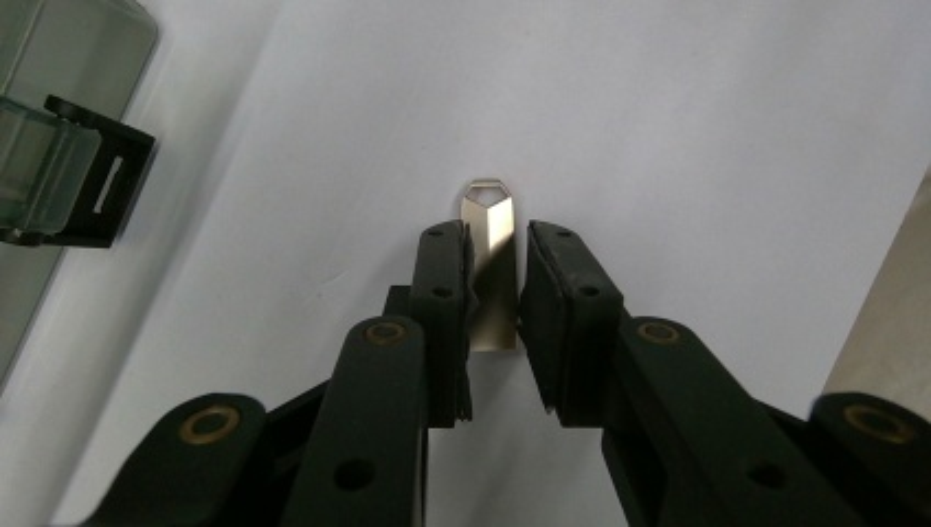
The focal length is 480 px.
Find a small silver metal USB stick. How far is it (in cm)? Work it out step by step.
Pixel: (490, 273)
Endpoints: (486, 180), (494, 349)
Apparent size = sqrt((494 - 486)^2 + (349 - 180)^2) = 169 px
Physical size: about 3.8 cm
Distance from the camera = focal length * physical size / apparent size = 480 * 3.8 / 169 = 10.8 cm
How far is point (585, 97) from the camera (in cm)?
11.2
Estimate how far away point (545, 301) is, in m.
0.087
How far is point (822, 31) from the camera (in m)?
0.115
